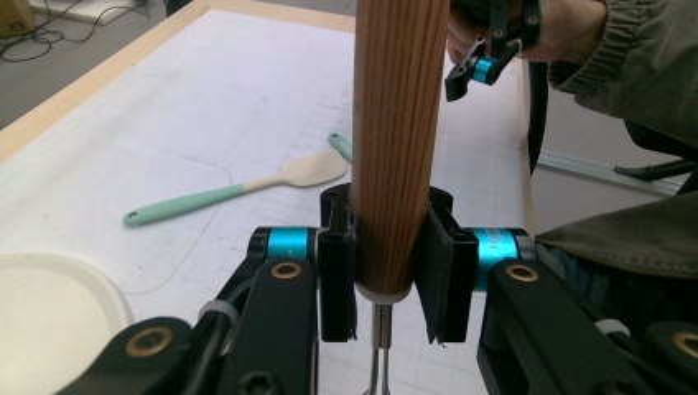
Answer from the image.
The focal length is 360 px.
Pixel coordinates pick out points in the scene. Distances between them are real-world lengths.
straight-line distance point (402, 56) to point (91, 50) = 213 centimetres
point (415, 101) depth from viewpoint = 8 centimetres
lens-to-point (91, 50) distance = 168 centimetres
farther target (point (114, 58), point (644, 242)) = Point (114, 58)
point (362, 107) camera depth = 8 centimetres
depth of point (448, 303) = 8 centimetres
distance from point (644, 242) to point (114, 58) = 70 centimetres
